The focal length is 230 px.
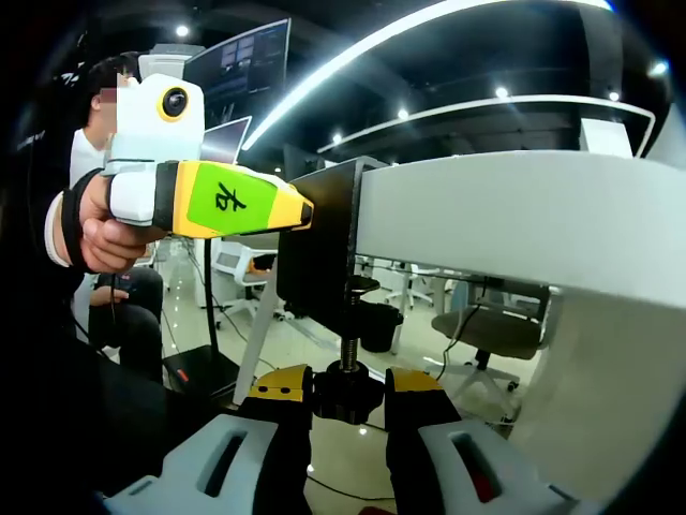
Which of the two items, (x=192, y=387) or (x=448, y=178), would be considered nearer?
(x=448, y=178)

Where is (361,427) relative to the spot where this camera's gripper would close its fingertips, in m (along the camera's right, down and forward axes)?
(0.025, 0.617, 0.590)

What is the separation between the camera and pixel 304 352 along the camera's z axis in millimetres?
1339

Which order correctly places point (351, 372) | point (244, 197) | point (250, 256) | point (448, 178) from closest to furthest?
point (448, 178) < point (244, 197) < point (351, 372) < point (250, 256)

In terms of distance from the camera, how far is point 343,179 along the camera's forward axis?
0.07 metres

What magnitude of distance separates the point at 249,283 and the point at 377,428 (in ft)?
3.75

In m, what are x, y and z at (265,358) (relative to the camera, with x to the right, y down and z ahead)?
(-0.518, 0.597, 1.182)

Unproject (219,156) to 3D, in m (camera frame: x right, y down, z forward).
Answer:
(-0.482, -0.369, 0.656)

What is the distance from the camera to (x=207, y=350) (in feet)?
3.19

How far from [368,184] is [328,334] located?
1724 millimetres

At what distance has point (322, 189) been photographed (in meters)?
0.07

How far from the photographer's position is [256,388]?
0.250 ft

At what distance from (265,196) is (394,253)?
0.04m

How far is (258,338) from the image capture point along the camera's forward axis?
710mm

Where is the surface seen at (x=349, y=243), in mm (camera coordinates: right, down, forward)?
(-1, -4, 65)

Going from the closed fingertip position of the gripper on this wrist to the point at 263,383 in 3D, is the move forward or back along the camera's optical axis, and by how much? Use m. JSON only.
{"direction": "back", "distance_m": 0.046}

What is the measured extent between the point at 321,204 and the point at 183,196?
0.05 meters

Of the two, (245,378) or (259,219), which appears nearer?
(259,219)

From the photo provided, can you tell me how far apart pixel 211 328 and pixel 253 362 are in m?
0.33

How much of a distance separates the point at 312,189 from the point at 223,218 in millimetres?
33

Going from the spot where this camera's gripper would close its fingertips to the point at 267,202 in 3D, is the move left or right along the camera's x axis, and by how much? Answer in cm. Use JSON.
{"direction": "left", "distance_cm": 3.8}

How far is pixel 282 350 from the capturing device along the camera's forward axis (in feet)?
4.34

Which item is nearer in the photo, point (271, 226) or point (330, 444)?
point (271, 226)

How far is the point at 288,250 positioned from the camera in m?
0.09

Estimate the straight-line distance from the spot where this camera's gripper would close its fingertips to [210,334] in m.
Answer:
1.05

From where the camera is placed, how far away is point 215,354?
89.3cm

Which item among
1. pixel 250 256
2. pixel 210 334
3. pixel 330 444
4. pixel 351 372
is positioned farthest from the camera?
pixel 250 256
